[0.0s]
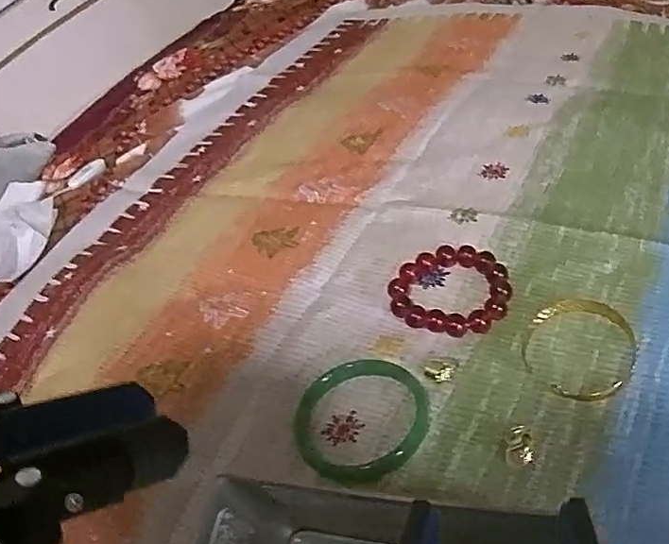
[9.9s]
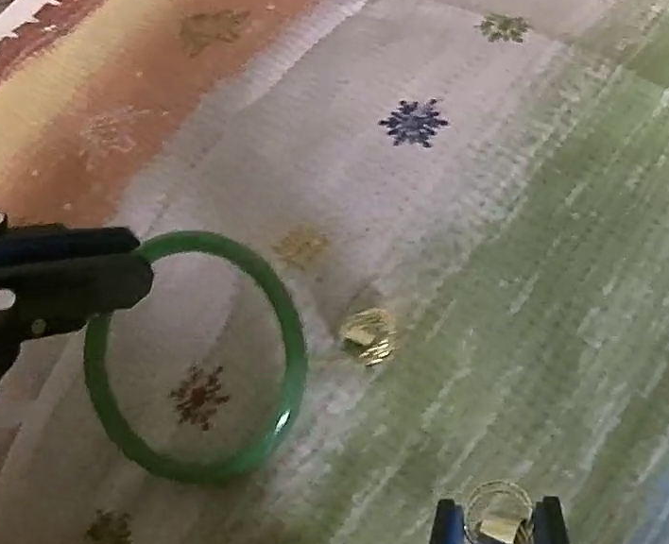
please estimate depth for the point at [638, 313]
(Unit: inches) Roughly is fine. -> 6
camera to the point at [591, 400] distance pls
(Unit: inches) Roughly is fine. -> 6
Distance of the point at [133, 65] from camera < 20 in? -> Yep
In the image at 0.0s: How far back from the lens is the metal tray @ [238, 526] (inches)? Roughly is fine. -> 9
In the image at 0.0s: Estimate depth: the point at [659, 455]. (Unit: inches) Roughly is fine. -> 9
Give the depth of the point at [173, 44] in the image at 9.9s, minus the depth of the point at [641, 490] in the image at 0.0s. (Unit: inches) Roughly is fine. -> 2
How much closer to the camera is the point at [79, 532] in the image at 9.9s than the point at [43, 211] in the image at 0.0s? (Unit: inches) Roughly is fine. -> 16
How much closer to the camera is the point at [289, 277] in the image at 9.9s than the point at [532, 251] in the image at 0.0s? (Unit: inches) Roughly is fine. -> 7
